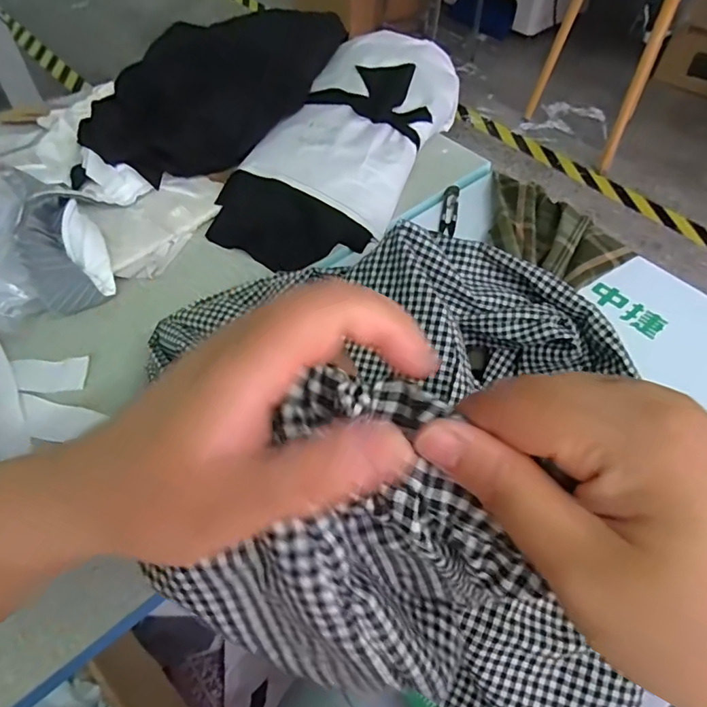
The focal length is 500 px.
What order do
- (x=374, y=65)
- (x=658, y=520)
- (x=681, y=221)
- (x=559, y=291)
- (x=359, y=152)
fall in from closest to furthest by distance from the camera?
(x=658, y=520) → (x=559, y=291) → (x=359, y=152) → (x=374, y=65) → (x=681, y=221)

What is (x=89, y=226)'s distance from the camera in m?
0.59

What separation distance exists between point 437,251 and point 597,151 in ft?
6.86

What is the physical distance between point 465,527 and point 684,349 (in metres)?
0.50

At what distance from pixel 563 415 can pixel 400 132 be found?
2.088ft

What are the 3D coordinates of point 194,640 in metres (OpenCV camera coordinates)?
(-0.322, 0.581, 1.014)

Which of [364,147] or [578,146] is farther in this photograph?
[578,146]

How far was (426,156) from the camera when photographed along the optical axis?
748 millimetres

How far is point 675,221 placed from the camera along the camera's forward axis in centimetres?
188.9

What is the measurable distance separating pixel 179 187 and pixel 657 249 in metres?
1.80

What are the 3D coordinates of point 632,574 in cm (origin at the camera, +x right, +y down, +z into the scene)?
(6.6, 5.3, 11.9)

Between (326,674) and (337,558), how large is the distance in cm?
8.9

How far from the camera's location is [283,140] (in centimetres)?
66.9

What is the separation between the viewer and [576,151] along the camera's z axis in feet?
7.10

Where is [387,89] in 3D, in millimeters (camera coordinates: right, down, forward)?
(49, -379, 718)

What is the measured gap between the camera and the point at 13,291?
1.682 ft

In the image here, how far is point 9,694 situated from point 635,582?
424 mm

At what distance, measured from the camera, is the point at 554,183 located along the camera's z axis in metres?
2.07

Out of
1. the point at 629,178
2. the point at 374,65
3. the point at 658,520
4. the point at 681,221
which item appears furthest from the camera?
the point at 629,178

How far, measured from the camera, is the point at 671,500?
0.12 meters

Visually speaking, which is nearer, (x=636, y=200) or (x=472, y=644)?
(x=472, y=644)

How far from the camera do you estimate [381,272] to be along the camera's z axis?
0.41 m

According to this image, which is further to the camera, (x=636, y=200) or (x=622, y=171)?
(x=622, y=171)
